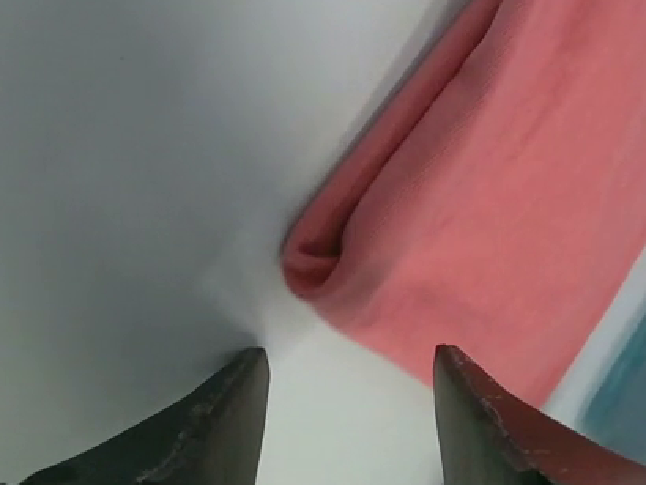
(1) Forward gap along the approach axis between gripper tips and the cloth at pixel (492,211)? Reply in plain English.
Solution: 52 millimetres from the fingertips.
